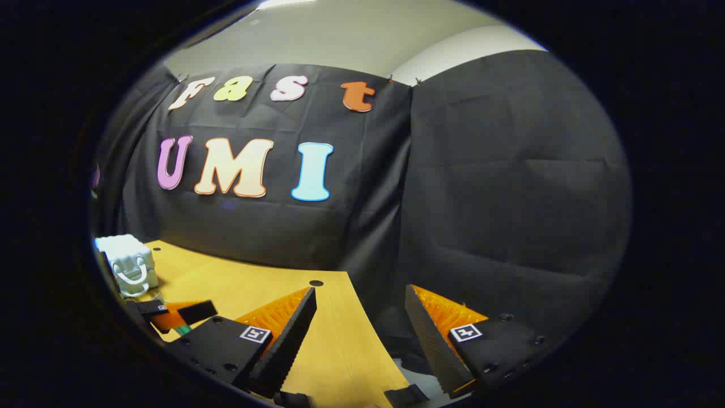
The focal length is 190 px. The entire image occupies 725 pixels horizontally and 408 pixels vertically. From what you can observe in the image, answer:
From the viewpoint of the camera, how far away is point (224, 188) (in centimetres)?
67.2

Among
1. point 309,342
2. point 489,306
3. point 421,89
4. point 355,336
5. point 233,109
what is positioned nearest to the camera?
point 309,342

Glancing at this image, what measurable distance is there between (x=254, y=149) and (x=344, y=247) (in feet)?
2.384

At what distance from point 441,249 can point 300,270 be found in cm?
65.3

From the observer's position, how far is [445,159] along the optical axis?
756 millimetres

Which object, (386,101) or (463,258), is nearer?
(463,258)

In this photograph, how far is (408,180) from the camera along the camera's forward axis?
3.198 ft

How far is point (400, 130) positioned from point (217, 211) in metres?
1.108

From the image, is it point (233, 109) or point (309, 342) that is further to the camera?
point (233, 109)

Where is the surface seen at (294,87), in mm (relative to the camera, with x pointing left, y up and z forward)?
(408, 823, 798)

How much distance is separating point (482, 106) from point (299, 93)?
3.180 feet

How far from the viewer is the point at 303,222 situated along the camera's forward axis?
2.638ft

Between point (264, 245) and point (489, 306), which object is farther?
point (264, 245)

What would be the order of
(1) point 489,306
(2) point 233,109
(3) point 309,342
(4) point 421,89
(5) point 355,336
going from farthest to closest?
(4) point 421,89
(2) point 233,109
(1) point 489,306
(5) point 355,336
(3) point 309,342

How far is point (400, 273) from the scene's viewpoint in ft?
3.124

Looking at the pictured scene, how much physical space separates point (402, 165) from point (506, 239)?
2.299ft

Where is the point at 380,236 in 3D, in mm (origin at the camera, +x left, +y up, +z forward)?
(-96, -169, 975)

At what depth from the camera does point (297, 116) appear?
32.12 inches

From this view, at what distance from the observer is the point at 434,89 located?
808mm

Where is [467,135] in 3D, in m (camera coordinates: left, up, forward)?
(-0.456, 0.363, 0.641)

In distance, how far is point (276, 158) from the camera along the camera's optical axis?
779 millimetres

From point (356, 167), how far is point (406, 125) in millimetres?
466

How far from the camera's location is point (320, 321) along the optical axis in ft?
1.376
